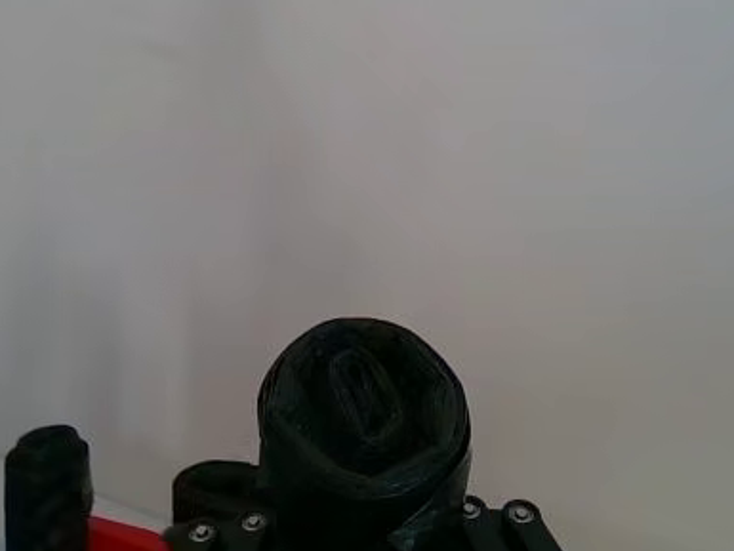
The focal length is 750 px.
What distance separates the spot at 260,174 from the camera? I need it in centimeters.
47 cm
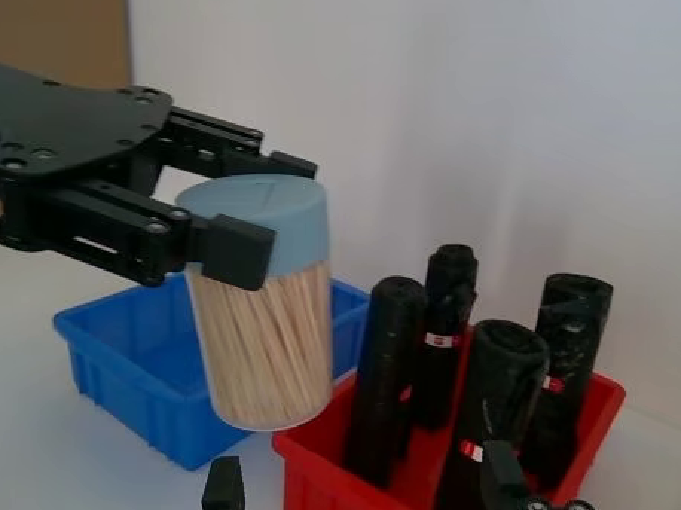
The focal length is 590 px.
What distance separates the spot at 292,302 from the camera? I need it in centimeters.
19 cm
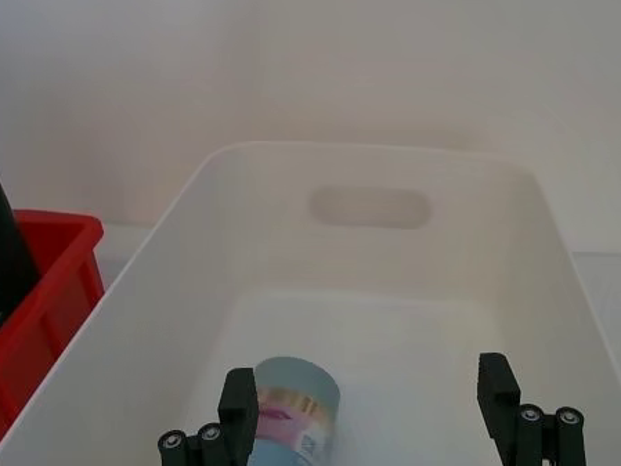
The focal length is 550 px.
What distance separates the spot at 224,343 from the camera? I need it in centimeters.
35 cm
